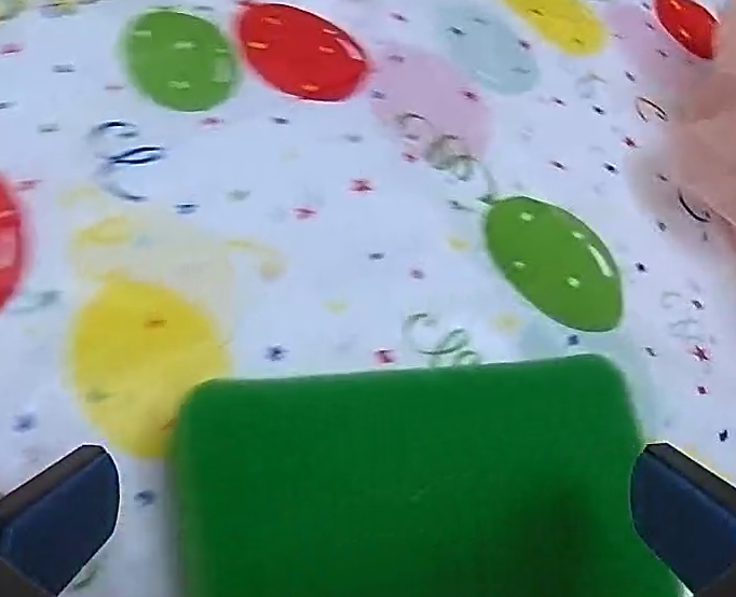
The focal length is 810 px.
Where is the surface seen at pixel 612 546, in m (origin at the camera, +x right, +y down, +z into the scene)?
(0.054, 0.055, 0.167)

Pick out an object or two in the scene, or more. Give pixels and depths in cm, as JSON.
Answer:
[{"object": "green sponge", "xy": [418, 502], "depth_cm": 15.8}]

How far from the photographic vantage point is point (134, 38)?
229mm

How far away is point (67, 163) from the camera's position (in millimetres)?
203

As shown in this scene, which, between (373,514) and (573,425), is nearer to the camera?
(373,514)

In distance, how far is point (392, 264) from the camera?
0.220 metres

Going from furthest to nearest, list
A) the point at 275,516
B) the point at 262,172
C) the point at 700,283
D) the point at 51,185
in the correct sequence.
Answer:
the point at 700,283, the point at 262,172, the point at 51,185, the point at 275,516

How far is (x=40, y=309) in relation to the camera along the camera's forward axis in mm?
184

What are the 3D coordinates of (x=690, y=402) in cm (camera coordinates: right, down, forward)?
(9.6, 3.2, 22.8)

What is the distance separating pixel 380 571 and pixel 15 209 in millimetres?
127

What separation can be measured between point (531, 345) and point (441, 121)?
79 mm

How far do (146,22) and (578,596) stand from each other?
0.660 ft

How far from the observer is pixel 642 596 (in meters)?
0.164

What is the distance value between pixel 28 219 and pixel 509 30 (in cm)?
18.3

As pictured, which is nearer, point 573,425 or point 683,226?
point 573,425

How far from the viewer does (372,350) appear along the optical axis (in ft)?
0.676

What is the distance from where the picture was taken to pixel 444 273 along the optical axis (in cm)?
22.3

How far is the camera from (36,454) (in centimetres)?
16.8
